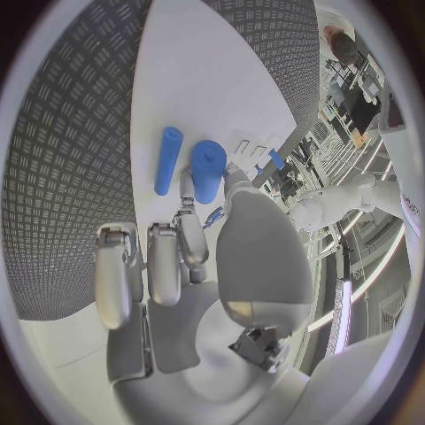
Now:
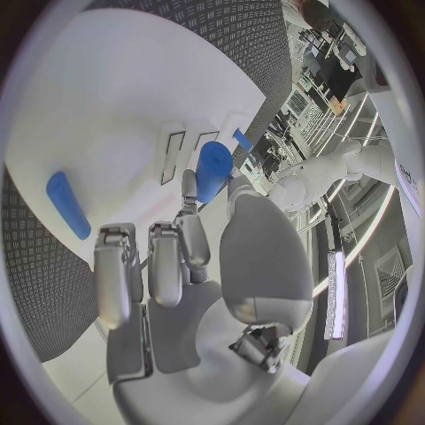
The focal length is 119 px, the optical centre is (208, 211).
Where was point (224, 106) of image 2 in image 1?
[270, 129]
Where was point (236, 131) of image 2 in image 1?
[272, 150]
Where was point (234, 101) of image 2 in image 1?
[276, 126]
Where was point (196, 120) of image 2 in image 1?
[253, 135]
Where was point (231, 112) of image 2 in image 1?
[273, 134]
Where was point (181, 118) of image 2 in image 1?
[246, 130]
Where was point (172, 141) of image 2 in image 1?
[241, 145]
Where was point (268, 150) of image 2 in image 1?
[288, 173]
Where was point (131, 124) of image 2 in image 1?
[223, 122]
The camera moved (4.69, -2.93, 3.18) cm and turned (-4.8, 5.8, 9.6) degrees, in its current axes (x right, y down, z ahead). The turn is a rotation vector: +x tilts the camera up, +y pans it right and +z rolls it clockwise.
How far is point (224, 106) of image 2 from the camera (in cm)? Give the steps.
In image 1: (270, 129)
Lens distortion: too large to triangulate
Depth ≈ 13.9 cm
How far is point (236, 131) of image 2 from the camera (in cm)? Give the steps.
In image 1: (272, 150)
Lens distortion: too large to triangulate
Depth ≈ 21.2 cm
